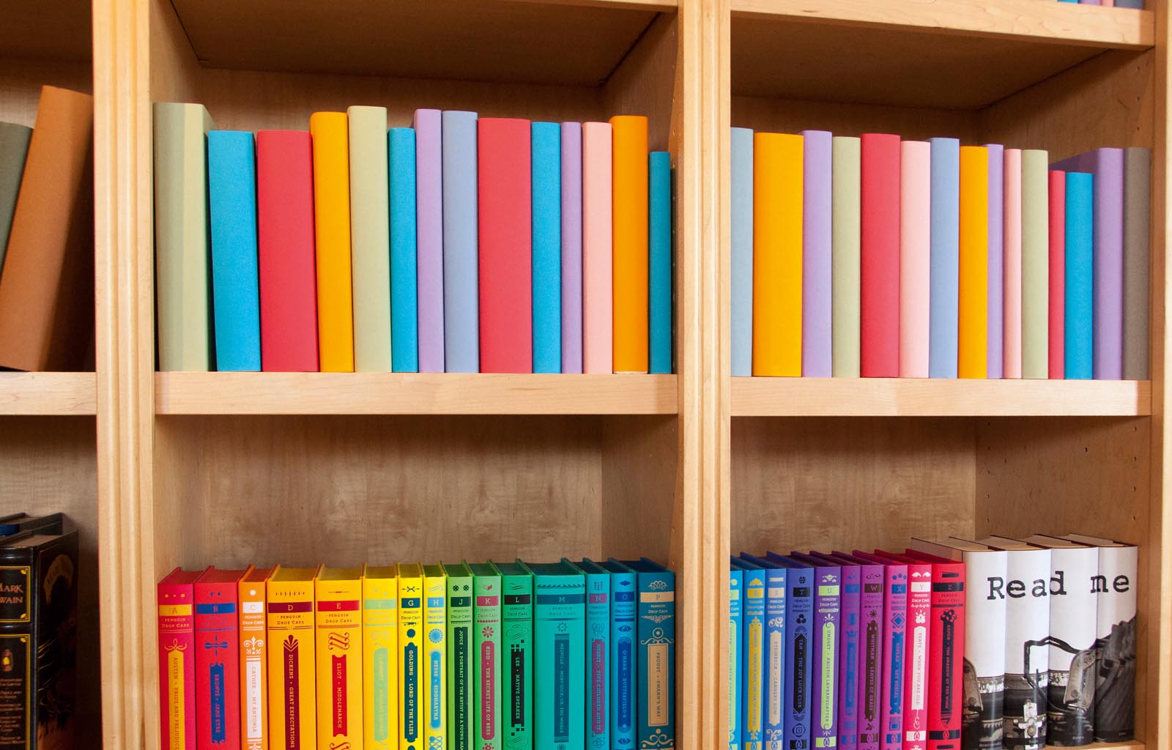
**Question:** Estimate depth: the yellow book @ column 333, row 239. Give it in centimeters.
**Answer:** 121.3 centimeters

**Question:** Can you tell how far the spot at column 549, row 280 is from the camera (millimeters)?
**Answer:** 1245 millimeters

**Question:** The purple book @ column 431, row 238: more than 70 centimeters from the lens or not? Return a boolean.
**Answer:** true

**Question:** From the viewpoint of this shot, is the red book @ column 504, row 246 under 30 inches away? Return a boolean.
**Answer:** false

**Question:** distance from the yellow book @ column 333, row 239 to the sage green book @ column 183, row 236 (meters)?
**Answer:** 0.127 meters

